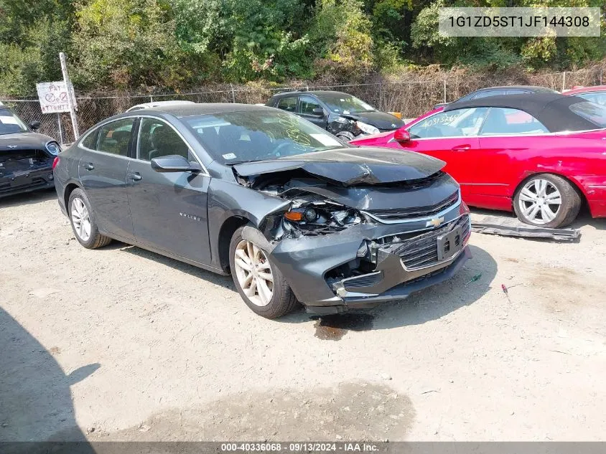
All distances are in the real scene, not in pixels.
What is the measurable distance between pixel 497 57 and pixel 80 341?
30317 mm

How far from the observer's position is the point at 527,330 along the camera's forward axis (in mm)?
3983

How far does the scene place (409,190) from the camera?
4238 mm

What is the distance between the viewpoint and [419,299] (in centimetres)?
459

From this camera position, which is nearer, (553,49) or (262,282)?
(262,282)

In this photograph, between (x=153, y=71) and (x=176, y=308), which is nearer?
(x=176, y=308)

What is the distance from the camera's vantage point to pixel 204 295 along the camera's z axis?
4.98 metres

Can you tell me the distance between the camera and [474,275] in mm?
5050

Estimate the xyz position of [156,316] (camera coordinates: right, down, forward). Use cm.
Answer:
(-125, 77, 461)

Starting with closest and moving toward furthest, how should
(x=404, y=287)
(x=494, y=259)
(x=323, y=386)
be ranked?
(x=323, y=386), (x=404, y=287), (x=494, y=259)

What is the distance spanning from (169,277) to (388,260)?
255cm

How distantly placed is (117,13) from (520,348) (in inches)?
812

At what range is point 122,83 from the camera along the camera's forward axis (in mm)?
19739

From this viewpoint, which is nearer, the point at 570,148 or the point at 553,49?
the point at 570,148

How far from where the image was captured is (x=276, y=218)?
409 centimetres

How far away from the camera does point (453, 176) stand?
7.00 m

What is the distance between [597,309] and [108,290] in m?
4.34

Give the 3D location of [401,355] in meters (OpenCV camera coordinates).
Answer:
(0.68, 0.89, 3.76)

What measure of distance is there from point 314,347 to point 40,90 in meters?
12.6

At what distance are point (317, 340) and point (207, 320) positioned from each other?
38.8 inches

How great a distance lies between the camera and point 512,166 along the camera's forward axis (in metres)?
6.39

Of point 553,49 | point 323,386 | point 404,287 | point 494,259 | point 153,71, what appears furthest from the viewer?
point 553,49

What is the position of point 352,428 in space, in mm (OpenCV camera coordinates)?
(279, 1127, 3013)
